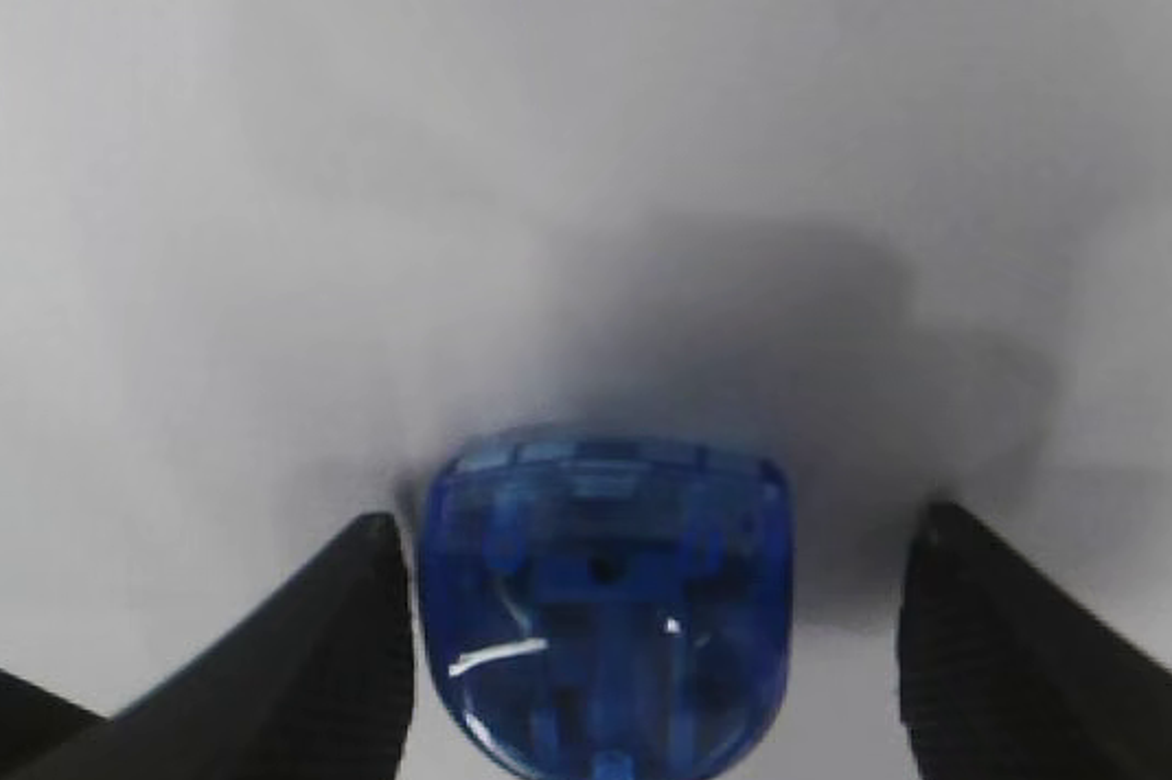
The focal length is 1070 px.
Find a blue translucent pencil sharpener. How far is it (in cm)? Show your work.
Pixel: (605, 577)
Edge pixels: (423, 618), (789, 618)
Apparent size = 789 - 423 = 366 px
Actual size ≈ 3.7 cm
Distance from the camera = focal length * actual size / apparent size = 1070 * 3.7 / 366 = 10.8 cm
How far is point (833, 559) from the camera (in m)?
0.122
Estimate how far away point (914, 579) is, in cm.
11.3
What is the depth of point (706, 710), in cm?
11.1
